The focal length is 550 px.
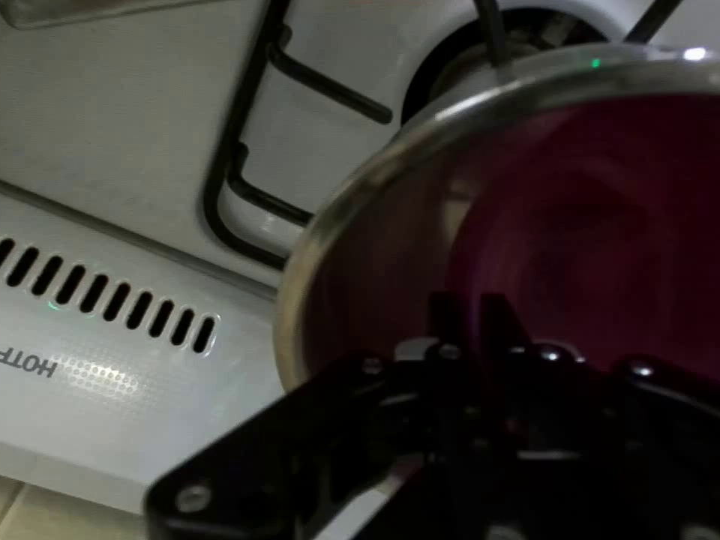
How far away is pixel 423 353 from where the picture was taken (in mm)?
130

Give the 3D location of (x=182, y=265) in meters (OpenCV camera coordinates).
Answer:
(-0.092, -0.003, 0.287)

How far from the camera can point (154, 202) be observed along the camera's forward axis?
0.27m

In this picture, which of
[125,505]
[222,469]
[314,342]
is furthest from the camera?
[125,505]

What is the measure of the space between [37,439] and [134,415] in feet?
0.12

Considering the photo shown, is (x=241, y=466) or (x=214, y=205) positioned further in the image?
(x=214, y=205)

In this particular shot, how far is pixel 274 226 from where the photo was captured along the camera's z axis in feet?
0.92

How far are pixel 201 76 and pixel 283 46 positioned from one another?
1.59 inches

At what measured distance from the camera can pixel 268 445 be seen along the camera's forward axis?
9.5 centimetres

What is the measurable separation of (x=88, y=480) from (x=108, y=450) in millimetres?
17

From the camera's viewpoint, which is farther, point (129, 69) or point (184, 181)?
point (184, 181)

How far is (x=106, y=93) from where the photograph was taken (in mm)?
238

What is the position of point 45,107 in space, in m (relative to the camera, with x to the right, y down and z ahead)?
(-0.139, -0.072, 0.244)

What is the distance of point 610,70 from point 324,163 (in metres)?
0.17

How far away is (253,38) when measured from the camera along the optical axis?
0.710ft

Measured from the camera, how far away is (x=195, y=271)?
28.8cm

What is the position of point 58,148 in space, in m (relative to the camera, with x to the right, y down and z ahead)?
(-0.140, -0.056, 0.256)

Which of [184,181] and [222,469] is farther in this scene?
[184,181]

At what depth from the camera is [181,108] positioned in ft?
0.78

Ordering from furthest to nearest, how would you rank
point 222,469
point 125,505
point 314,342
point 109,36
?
1. point 125,505
2. point 109,36
3. point 314,342
4. point 222,469

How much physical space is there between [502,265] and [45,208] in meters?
0.23

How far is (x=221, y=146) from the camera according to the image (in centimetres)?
24.8
